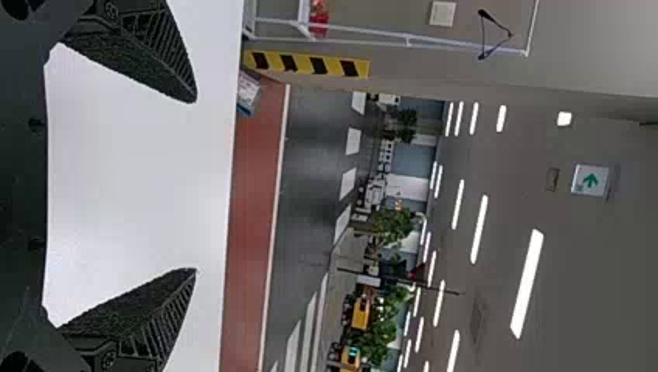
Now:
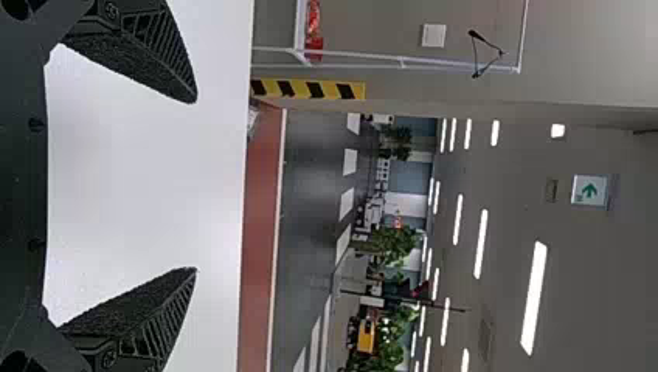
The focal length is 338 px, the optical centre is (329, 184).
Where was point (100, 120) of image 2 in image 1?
[75, 77]
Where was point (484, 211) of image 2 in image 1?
[485, 197]
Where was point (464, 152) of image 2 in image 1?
[469, 137]
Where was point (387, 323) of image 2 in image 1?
[382, 302]
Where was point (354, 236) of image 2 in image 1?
[354, 216]
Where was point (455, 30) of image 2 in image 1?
[463, 9]
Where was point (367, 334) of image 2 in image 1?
[361, 311]
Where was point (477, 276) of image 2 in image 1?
[473, 261]
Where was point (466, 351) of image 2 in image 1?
[457, 332]
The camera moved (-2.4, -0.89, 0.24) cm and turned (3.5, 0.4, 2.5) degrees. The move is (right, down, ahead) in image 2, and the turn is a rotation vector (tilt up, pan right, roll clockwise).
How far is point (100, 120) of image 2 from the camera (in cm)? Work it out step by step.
In image 1: (75, 77)
Lens distortion: small
Without the rotation = (75, 77) rotated by (-3.5, -0.4, -2.5) degrees = (72, 110)
Shift in x = 72 − 100 = -28 px
Pixels from centre = 72 − 329 = -257 px
Depth = (focal length × move right − pixels from centre × move ahead) / shift = (338 × (-2.4) − (-257) × 0.24) / (-28) = (-811.2 − (-61.68)) / (-28) = -749.52 / (-28) = 26.8 cm
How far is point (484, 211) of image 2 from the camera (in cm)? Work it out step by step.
In image 1: (485, 197)
Lens distortion: small
Without the rotation = (485, 197) rotated by (-3.5, -0.4, -2.5) degrees = (484, 211)
Shift in x = 484 − 484 = 0 px, too small to triangulate
Depth by eye ≈ 603.9 cm
